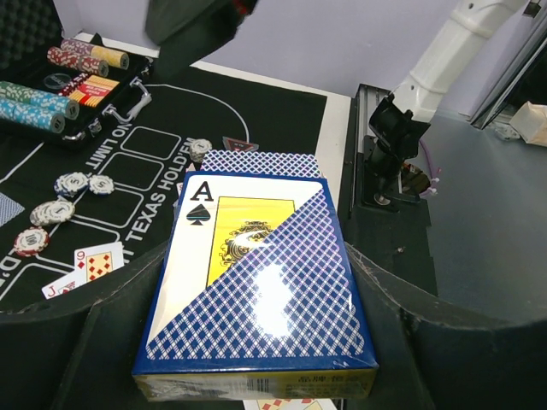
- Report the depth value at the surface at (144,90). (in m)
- It's 0.688 metres away.
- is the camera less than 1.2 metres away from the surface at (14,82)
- Yes
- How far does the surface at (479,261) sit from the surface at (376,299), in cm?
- Straight line: 56.8 centimetres.
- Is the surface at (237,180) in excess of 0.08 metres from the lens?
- Yes
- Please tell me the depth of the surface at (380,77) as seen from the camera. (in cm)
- Depth: 82.0 centimetres.
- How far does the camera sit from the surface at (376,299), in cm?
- 9.0 centimetres or so.
